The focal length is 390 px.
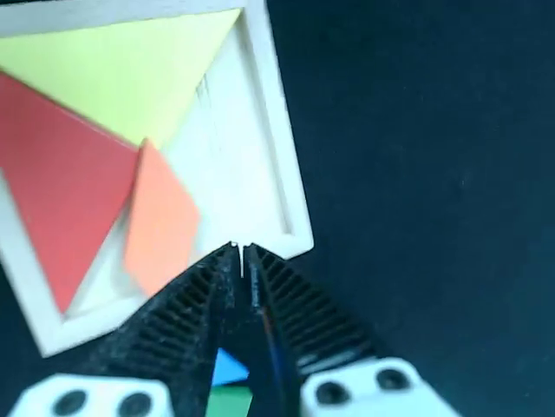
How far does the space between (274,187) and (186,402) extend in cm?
12.2

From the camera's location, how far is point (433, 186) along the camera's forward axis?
0.24m

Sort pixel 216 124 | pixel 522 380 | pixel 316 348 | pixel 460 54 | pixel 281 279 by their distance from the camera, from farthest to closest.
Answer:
pixel 522 380 > pixel 460 54 > pixel 216 124 > pixel 281 279 > pixel 316 348

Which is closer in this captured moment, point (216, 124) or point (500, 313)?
point (216, 124)

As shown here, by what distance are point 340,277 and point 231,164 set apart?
0.09 m

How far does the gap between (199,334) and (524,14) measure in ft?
0.93

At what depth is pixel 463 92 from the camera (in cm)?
23.6

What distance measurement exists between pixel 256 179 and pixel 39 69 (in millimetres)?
95

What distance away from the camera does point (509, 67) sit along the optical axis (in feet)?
0.82

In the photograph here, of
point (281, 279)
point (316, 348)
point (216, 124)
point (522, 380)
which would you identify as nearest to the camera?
point (316, 348)

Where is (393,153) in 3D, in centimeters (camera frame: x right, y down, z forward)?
(6.7, -2.7, 22.0)

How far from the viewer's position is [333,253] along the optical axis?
0.21 meters

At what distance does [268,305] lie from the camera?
0.10 m

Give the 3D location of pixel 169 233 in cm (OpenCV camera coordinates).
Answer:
(-4.4, 1.3, 16.8)

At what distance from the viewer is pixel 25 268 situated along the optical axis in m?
0.14

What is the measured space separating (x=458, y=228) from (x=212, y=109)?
0.565ft

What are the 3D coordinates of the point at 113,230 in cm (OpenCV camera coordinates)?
(-6.5, 1.1, 16.2)

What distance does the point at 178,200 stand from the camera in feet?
0.55

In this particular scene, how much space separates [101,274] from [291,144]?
10.3cm

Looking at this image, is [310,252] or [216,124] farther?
[310,252]

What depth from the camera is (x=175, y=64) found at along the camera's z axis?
0.16 m

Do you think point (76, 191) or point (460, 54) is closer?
point (76, 191)

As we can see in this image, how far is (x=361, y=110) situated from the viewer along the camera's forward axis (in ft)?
0.68
